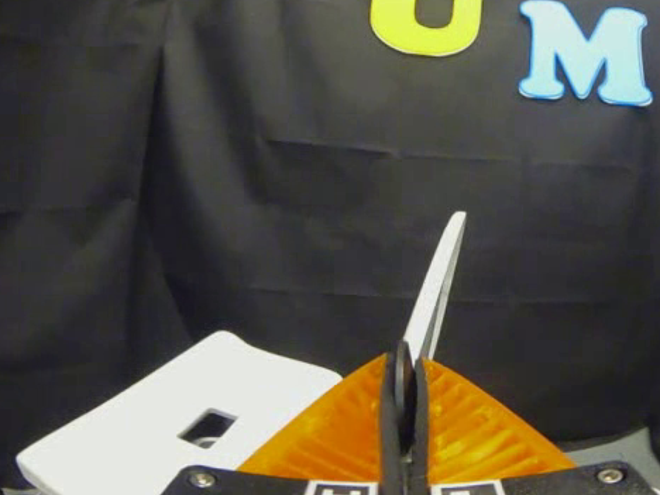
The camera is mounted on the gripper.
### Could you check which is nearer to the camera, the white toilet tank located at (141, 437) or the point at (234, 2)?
white toilet tank located at (141, 437)

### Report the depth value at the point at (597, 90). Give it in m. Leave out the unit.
0.951

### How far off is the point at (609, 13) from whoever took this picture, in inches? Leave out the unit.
35.7

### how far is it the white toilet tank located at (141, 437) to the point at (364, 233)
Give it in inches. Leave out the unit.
31.7

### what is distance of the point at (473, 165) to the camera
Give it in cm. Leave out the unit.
101.7

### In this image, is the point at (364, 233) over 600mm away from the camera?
yes

